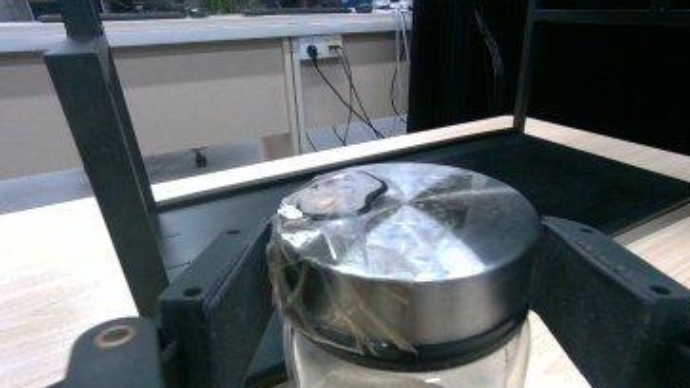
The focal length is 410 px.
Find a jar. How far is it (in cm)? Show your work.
Pixel: (403, 238)
Opposite edges: (277, 304), (527, 301)
Span in the image = sqrt((527 - 277)^2 + (304 - 301)^2) = 250 px
Real span ≈ 4.8 cm
Distance = focal length * real span / span in the image = 410 * 4.8 / 250 = 7.9 cm
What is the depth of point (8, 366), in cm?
18.7
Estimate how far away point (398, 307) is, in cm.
6.7
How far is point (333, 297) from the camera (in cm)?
7.0
